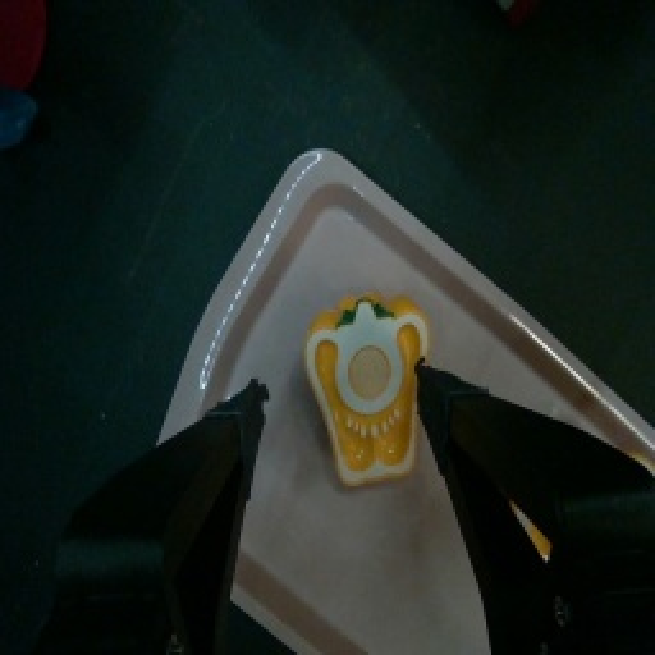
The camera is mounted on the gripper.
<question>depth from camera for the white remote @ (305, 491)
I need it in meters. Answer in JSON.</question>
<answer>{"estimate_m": null}</answer>
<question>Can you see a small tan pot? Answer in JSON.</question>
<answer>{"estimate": false}</answer>
<question>Determine the distance from point (599, 541) to the pinkish tray @ (267, 282). I need it in meters. Answer in JSON.</question>
<answer>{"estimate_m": 0.136}</answer>
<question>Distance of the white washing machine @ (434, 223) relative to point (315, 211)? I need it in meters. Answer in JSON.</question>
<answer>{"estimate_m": null}</answer>
